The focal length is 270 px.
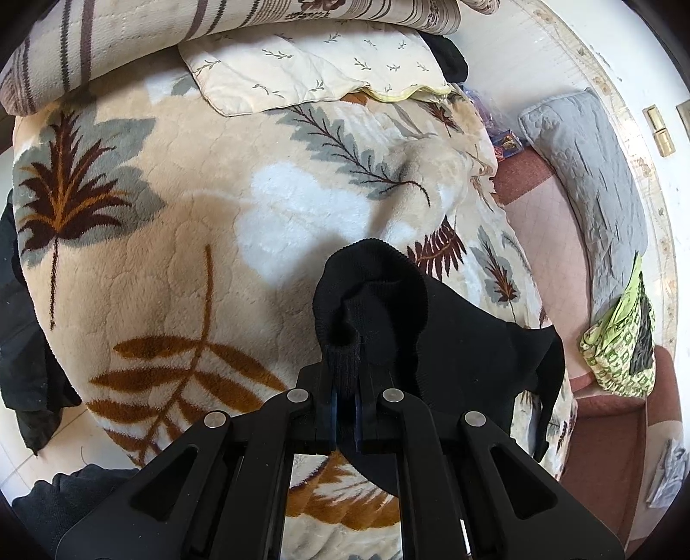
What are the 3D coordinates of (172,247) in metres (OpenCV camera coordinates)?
(-0.078, -0.016, 0.105)

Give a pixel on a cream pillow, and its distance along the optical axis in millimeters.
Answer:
(311, 69), 180 millimeters

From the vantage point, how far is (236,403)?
10.5 centimetres

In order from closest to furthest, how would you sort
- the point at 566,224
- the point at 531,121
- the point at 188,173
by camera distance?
the point at 188,173
the point at 531,121
the point at 566,224

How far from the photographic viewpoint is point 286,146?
16.3cm

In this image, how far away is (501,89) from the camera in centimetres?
56.5

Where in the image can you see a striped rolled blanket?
(172, 26)

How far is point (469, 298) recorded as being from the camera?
25.6cm

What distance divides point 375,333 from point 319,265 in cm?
4.9

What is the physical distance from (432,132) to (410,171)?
242 mm

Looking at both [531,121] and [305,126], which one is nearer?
[305,126]

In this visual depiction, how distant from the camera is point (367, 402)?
0.08 meters

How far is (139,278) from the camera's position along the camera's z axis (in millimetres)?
94

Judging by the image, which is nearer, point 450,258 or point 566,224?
point 450,258

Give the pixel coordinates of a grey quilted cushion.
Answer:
[594, 172]

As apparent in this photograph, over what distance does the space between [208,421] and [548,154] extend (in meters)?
0.73

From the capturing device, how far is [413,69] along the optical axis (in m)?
0.29

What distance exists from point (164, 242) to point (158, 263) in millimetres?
10

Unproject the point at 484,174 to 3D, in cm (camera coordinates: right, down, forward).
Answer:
(28.3, -21.4, 44.0)

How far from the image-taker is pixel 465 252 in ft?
0.92

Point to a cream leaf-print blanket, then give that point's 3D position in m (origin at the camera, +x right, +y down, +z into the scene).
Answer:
(172, 237), at (-0.079, -0.021, 0.106)
